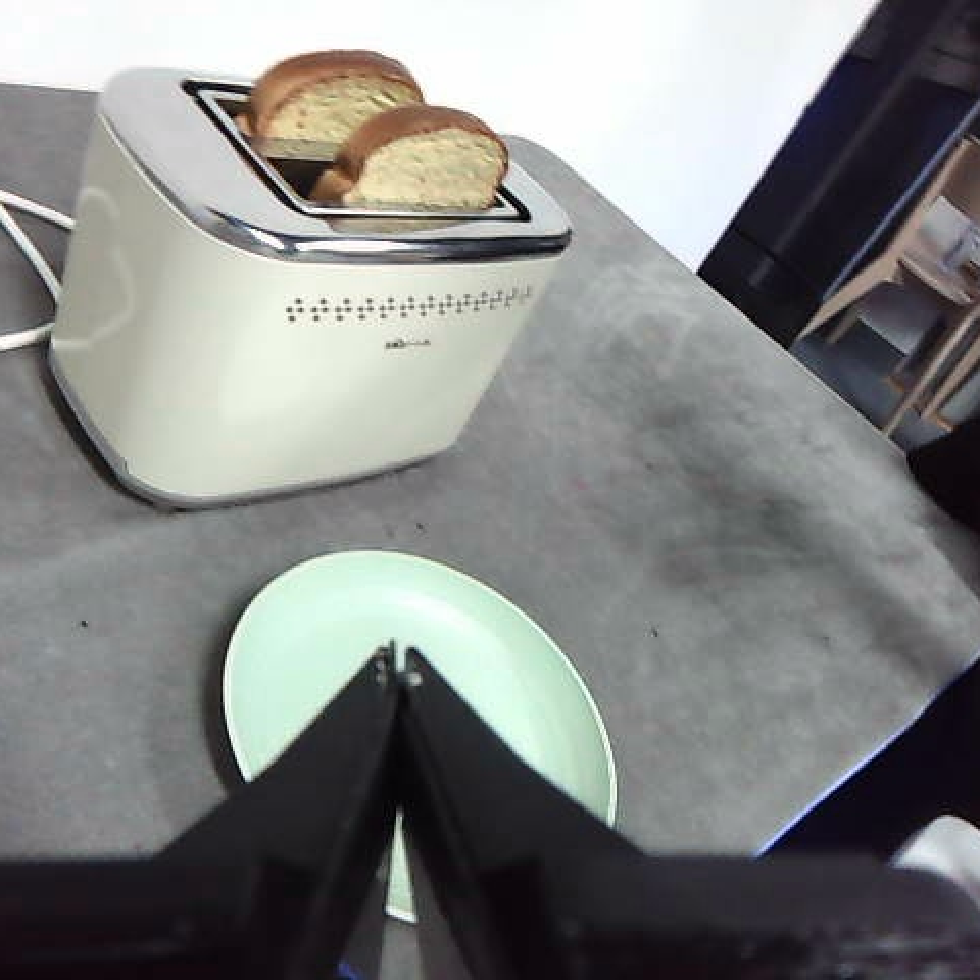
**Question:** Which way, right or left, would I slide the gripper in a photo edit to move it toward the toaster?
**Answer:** left

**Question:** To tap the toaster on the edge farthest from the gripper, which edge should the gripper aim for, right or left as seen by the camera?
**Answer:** left

